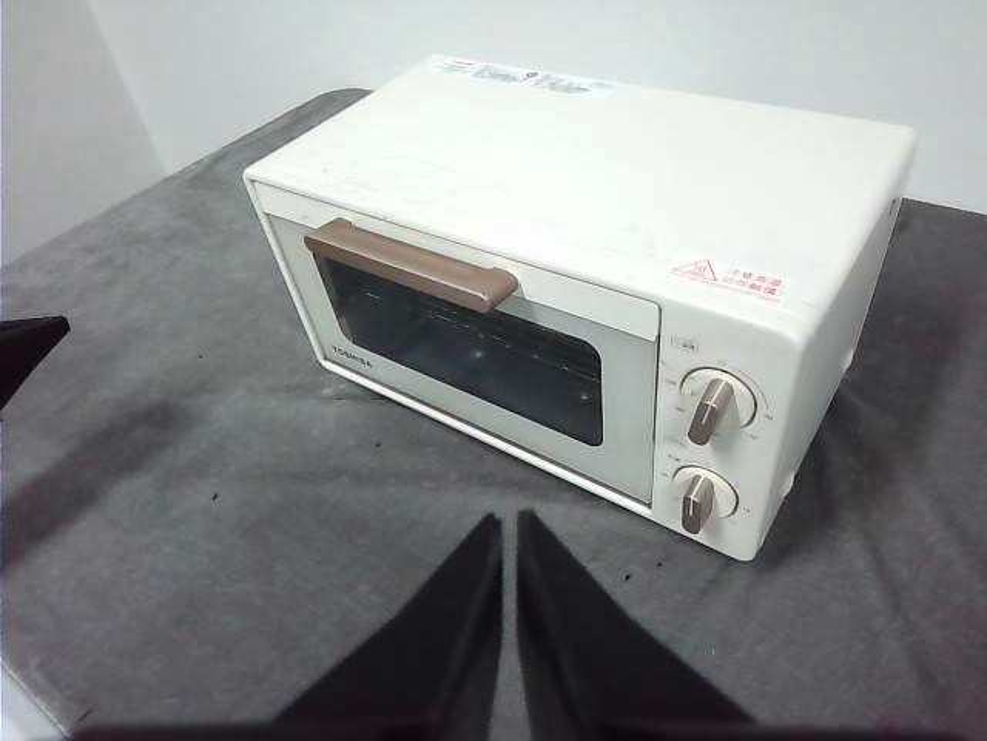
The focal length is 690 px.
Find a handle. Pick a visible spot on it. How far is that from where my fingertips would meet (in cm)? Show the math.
Where the fingertips would meet: at (511, 535), depth: about 12.3 cm
Handle: at (471, 286), depth: about 36.0 cm
Ahead = object depth - fingertip depth = 36.0 - 12.3 = 23.7 cm
Right of the fingertips: about -1.9 cm
Down from the fingertips: about -7.2 cm
Total distance = sqrt(ahead^2 + right^2 + down^2) = sqrt(23.7^2 + (-1.9)^2 + (-7.2)^2) = 24.8 cm
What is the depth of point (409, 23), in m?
0.91
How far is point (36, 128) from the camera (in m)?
1.36
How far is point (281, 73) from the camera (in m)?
1.12
